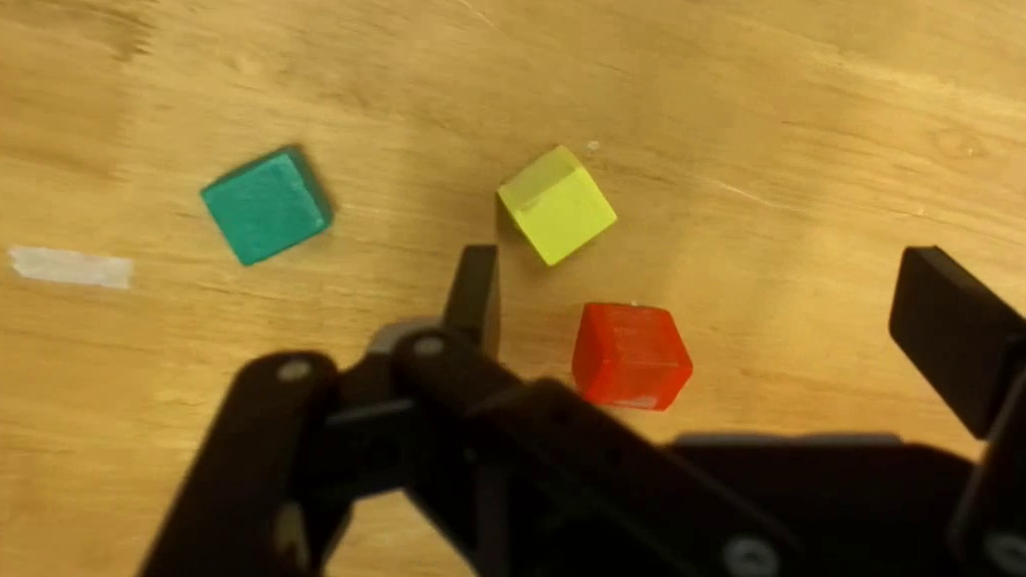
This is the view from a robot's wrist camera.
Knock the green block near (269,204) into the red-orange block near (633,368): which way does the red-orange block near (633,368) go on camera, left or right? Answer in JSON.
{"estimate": "right"}
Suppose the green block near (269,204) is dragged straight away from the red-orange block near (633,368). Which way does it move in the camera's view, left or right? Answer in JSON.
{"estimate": "left"}
